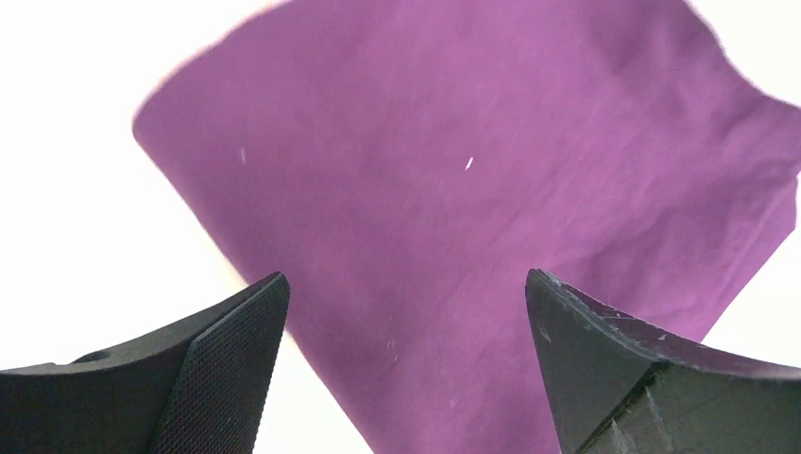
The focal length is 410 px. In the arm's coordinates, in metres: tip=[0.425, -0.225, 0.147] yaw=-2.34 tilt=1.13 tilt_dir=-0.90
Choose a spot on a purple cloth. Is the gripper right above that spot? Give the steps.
Purple cloth: at (453, 189)
Where the gripper would land: (368, 296)
Offset right in the image ≈ 0.048 m
Offset up in the image ≈ 0.064 m
Image right, in the arm's axes = (cos(yaw), sin(yaw)) = (cos(-2.34), sin(-2.34)) = (-0.696, -0.718)
Image up, in the arm's axes = (-sin(yaw), cos(yaw)) = (0.718, -0.696)
Move = offset right × image right + offset up × image up = 0.048 × (-0.696, -0.718) + 0.064 × (0.718, -0.696) = (0.013, -0.079) m
Goal = tip + move = (0.425, -0.225) + (0.013, -0.079) = (0.438, -0.304) m
Length of the move = √(0.013² + (-0.079)²) = 0.080 m
Lined up (within 0.02 m)? 0.080 ≥ 0.02, so no
